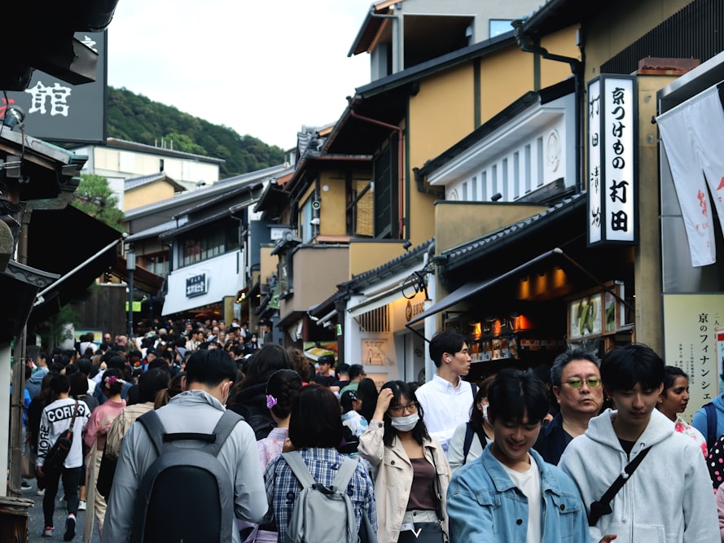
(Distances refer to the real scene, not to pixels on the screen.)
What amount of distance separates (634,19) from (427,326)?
7103mm

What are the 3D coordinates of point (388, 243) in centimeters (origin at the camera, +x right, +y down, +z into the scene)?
(62, -66, 2692)

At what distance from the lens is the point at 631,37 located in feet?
54.2

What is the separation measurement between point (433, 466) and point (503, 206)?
1288 centimetres

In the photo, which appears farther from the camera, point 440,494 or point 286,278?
point 286,278

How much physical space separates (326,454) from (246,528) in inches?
23.5

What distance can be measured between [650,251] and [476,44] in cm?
1352

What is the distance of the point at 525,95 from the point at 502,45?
6.92 m

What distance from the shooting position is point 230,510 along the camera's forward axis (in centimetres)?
568

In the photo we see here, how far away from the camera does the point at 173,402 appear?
235 inches

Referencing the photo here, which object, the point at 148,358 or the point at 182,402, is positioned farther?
the point at 148,358

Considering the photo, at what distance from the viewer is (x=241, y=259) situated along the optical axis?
53.2 metres

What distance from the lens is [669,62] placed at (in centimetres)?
1384

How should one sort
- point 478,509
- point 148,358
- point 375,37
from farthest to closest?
point 375,37, point 148,358, point 478,509

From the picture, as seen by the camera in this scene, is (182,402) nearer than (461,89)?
Yes

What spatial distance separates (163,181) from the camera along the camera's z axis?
73.7 metres

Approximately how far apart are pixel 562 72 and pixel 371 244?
6.02 metres

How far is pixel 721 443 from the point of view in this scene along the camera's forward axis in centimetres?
682

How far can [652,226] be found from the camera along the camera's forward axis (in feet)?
45.5

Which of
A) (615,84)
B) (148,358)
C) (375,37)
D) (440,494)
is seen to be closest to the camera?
(440,494)

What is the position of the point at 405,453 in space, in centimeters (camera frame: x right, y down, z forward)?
(28, 118, 728)

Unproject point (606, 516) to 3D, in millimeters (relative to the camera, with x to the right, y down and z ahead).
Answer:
(1044, 1048, 4814)

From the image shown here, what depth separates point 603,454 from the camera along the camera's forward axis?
4908mm
